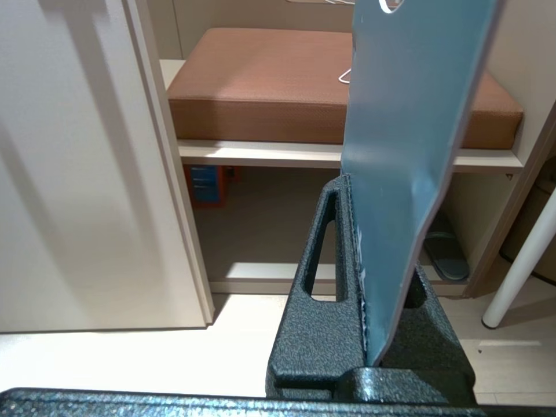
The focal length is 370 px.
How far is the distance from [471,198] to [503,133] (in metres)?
0.22

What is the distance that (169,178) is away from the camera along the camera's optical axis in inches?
25.17

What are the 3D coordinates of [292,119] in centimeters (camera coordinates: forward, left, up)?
(71.0, -2.8, 16.9)

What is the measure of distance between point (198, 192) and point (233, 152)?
0.41m

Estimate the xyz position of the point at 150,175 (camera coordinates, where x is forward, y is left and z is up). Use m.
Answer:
(0.633, 0.204, 0.053)

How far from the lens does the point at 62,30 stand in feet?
1.62

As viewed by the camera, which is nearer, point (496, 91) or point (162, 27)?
point (496, 91)

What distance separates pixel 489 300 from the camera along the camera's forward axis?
0.92 m

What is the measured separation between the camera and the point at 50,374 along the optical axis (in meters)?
0.85

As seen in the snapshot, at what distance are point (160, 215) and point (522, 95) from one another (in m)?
0.72

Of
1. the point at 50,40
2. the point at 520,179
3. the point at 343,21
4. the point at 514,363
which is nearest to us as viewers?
the point at 50,40

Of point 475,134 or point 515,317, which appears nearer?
point 475,134

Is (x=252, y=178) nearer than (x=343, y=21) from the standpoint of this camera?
No

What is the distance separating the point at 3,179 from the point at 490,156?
85.8 centimetres

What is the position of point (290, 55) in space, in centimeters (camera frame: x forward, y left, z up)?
(84.7, -3.0, 34.4)

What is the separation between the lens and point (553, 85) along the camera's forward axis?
590mm

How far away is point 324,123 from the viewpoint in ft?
2.33

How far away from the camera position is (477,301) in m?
0.92

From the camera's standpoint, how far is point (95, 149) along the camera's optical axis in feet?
1.98

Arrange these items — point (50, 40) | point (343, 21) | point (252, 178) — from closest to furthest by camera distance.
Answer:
1. point (50, 40)
2. point (343, 21)
3. point (252, 178)

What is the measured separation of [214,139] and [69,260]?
36.2cm

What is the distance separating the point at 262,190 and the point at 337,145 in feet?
1.59

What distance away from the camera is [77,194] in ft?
2.16
